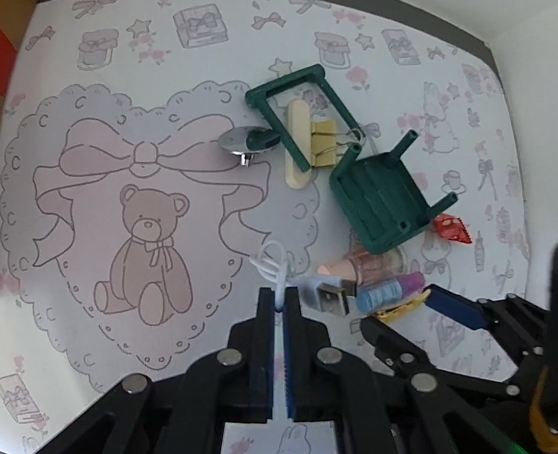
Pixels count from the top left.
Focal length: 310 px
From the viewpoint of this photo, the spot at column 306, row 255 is 7.8 inches away.
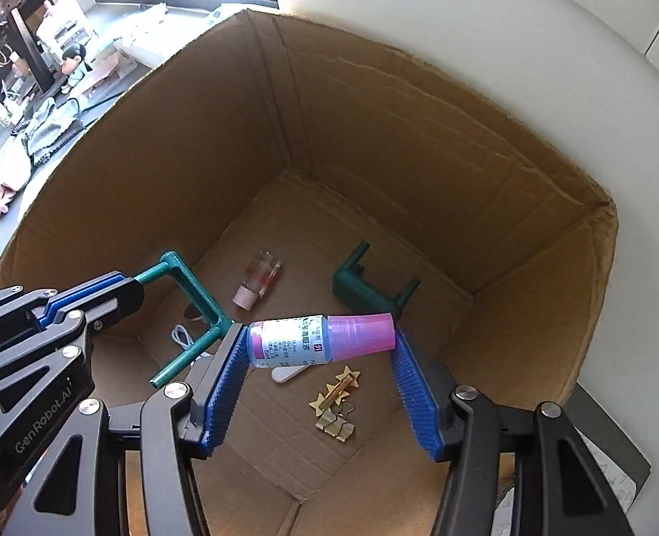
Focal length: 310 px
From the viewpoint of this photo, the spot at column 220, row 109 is 8.5 inches away.
